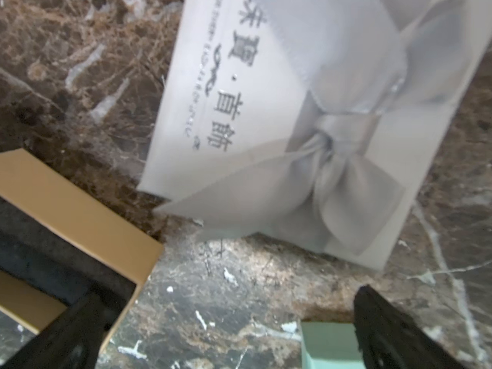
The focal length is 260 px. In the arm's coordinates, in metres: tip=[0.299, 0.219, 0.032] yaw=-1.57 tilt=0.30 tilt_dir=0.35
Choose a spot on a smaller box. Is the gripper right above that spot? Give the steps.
Smaller box: at (329, 359)
Going straight down, the gripper lands at: (233, 266)
Error right in the image ≈ 0.040 m
Error up in the image ≈ -0.026 m
Image right, in the arm's axes = (cos(yaw), sin(yaw)) = (cos(-1.57), sin(-1.57)) = (0.001, -1.000)
Image up, in the arm's axes = (-sin(yaw), cos(yaw)) = (1.000, 0.001)
Move = error right × image right + error up × image up = 0.040 × (0.001, -1.000) + (-0.026) × (1.000, 0.001) = (-0.026, -0.040) m
Goal = tip + move = (0.299, 0.219) + (-0.026, -0.040) = (0.273, 0.179) m
Length of the move = √((-0.026)² + (-0.040)²) = 0.048 m
Lined up (within 0.02 m)? 0.048 ≥ 0.02, so no
